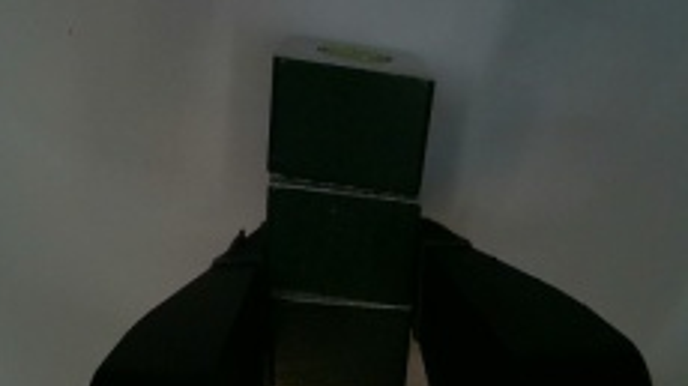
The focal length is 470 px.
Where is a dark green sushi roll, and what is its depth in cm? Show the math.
Location: (351, 175)
Edge pixels: (273, 105), (424, 126)
Apparent size = √((424 − 273)² + (126 − 105)²) = 152 px
Real size ≈ 3.5 cm
Depth = focal length × real size ÷ apparent size = 470 × 3.5 ÷ 152 = 10.8 cm
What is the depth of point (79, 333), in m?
0.202
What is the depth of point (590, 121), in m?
0.146
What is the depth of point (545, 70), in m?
0.143
